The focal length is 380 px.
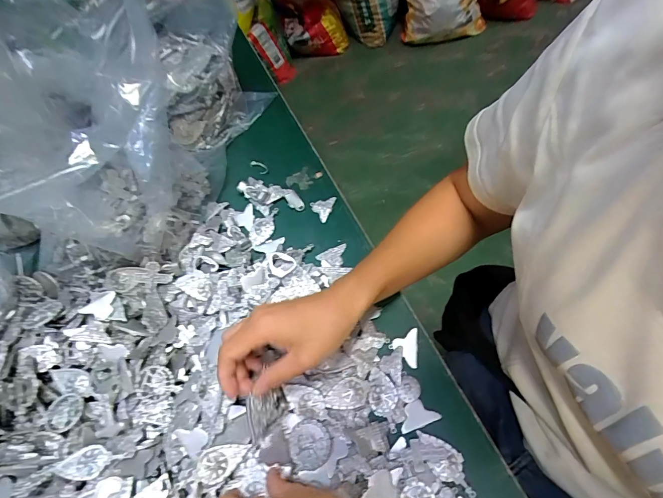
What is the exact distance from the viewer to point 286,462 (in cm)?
31.5

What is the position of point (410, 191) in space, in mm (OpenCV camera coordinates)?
(287, -209, 1361)

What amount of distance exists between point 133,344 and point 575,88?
41.2 centimetres

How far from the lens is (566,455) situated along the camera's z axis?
0.358 meters

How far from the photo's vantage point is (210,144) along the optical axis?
1.643 feet

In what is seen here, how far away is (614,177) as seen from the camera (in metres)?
0.209

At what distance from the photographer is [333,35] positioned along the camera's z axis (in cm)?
175.0

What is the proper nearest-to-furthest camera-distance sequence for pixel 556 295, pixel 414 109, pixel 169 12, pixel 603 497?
pixel 556 295, pixel 603 497, pixel 169 12, pixel 414 109

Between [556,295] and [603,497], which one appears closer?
[556,295]

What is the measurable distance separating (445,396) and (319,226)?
0.224 meters

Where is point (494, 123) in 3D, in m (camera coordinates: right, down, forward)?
(0.145, -0.112, 0.334)

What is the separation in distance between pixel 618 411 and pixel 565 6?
6.610 feet

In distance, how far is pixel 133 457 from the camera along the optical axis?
0.331m

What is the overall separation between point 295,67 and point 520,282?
174.0 centimetres

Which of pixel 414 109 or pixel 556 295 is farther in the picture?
pixel 414 109

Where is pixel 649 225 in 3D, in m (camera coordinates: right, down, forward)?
(0.169, -0.012, 0.198)

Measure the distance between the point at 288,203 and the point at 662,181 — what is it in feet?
1.151

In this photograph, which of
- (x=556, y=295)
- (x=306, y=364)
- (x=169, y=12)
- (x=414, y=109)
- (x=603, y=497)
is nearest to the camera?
(x=556, y=295)

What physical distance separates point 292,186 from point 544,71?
299mm

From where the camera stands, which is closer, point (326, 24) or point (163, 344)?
point (163, 344)

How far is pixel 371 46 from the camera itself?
69.48 inches

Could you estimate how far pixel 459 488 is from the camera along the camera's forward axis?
1.012ft

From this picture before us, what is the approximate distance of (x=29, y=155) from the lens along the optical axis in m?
0.457
